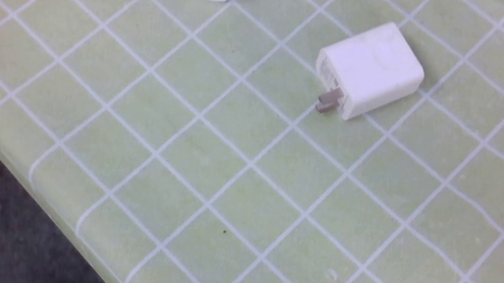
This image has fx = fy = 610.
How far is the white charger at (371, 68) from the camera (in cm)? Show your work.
Actual span ~ 5.7 cm
Edge pixels: (326, 87), (412, 53)
Apparent span = sqrt((412 - 326)**2 + (87 - 53)**2) = 92 px
Depth = focal length * actual span / apparent span = 610 * 5.7 / 92 = 37.8 cm
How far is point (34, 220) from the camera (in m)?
1.073
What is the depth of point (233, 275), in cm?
37.2
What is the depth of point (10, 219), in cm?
107.3
